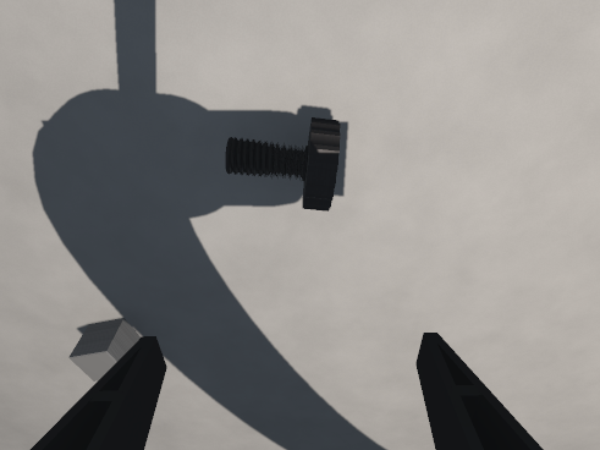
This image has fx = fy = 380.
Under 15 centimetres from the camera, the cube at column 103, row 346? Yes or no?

no

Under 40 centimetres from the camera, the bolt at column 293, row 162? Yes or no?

yes

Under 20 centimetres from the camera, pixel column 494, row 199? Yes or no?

no

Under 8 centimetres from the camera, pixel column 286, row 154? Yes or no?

no

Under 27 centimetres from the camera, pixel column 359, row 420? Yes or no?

no

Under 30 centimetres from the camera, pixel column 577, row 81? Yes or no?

yes

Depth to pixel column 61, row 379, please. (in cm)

Pixel column 61, row 379 sits about 37.5 centimetres away.

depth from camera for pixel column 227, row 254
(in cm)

Somewhere near 27.3 centimetres.

